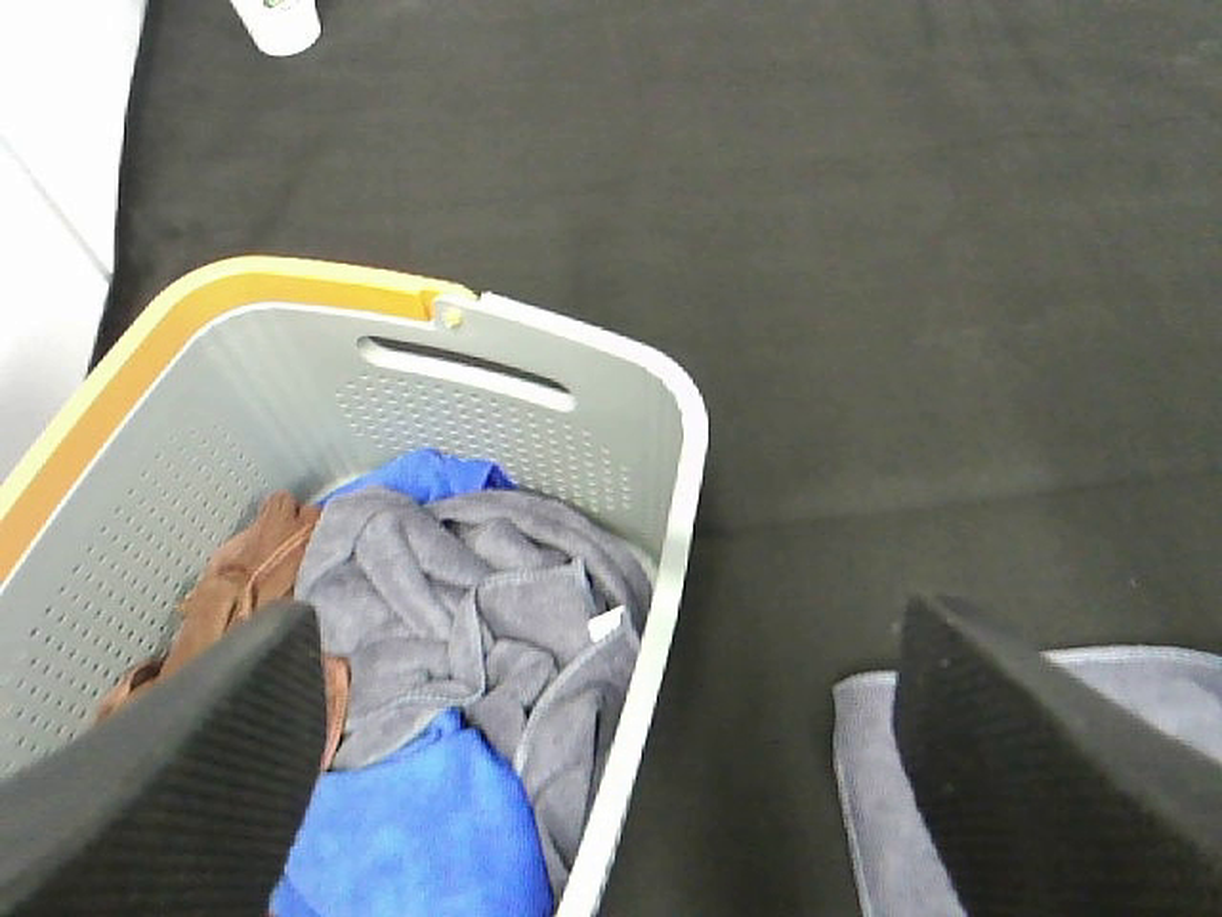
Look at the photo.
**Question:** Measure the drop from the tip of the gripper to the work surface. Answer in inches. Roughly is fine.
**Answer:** Roughly 16 inches.

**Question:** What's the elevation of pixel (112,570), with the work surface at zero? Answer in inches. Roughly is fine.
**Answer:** Roughly 5 inches.

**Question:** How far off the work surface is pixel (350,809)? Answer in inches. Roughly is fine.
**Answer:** Roughly 2 inches.

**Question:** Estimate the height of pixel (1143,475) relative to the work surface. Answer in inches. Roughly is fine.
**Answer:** Roughly 0 inches.

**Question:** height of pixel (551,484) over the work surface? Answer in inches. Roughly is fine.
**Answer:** Roughly 2 inches.

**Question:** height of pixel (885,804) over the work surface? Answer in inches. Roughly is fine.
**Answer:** Roughly 0 inches.

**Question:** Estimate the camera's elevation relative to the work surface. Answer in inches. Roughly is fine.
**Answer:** Roughly 21 inches.

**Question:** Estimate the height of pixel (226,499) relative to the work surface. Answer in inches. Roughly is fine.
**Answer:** Roughly 3 inches.

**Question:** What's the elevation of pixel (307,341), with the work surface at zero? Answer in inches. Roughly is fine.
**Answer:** Roughly 6 inches.

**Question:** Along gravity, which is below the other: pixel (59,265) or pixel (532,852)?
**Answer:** Pixel (532,852).

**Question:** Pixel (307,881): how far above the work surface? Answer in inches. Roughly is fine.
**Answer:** Roughly 2 inches.

